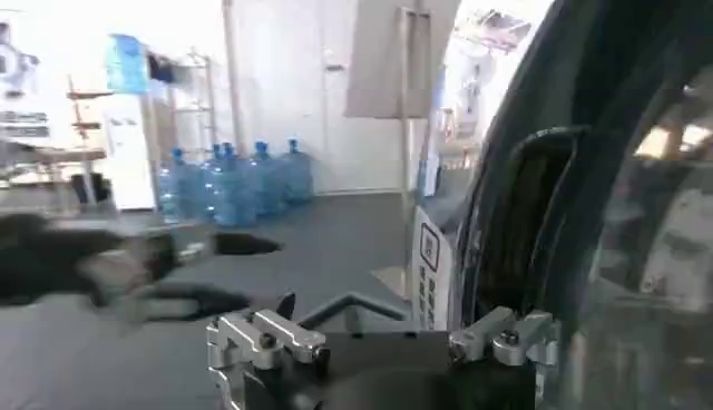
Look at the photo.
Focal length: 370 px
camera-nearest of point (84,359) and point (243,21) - Point (84,359)
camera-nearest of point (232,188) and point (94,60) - Point (232,188)
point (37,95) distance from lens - 10 feet
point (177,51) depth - 11 feet
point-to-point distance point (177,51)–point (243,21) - 2 feet
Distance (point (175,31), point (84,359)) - 11 feet
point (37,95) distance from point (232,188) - 7 feet
